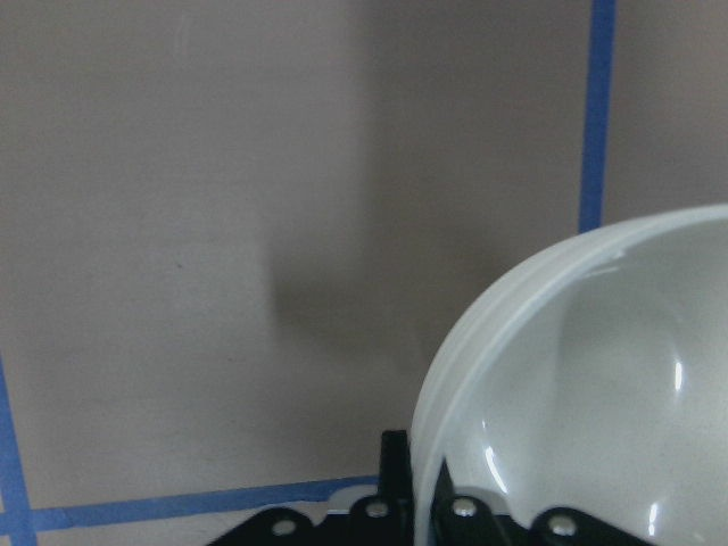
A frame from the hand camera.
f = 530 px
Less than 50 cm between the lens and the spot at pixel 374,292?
Yes.

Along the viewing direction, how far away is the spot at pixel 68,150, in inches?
Maybe 7.5 in.

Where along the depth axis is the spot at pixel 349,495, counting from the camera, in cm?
I'd say 21.8 cm.

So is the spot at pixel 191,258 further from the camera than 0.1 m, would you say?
Yes.

